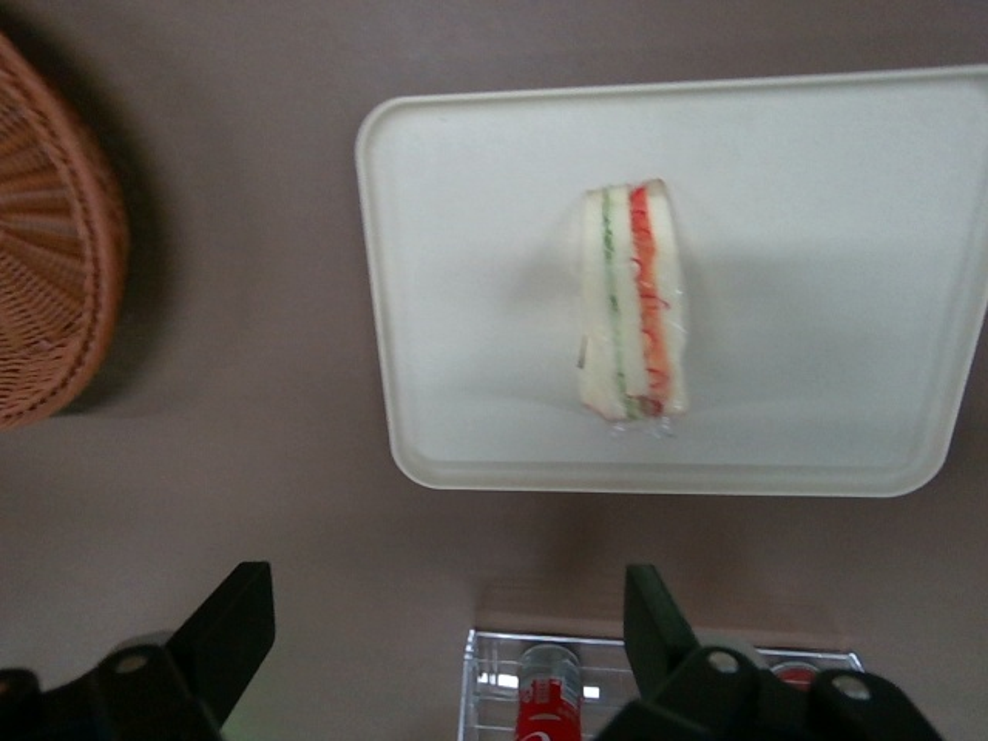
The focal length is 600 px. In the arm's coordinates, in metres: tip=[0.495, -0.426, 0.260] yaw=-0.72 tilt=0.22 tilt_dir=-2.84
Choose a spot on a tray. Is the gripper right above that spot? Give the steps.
Tray: pixel (463, 309)
Spot straight below the gripper: (521, 324)
Gap right in the image: about -0.038 m
Gap up in the image: about 0.009 m
Image right, in the arm's axes = (cos(yaw), sin(yaw)) = (cos(-0.72), sin(-0.72)) = (0.752, -0.659)
Image up, in the arm's axes = (-sin(yaw), cos(yaw)) = (0.659, 0.752)
Move = gap right * image right + gap up * image up = -0.038 * (0.752, -0.659) + 0.009 * (0.659, 0.752) = (-0.023, 0.032) m
New position = tip + move = (0.495, -0.426) + (-0.023, 0.032) = (0.472, -0.394) m
Length of the move = sqrt((-0.023)^2 + 0.032^2) = 0.039 m
Lined up (within 0.02 m)? 0.039 >= 0.02, so no
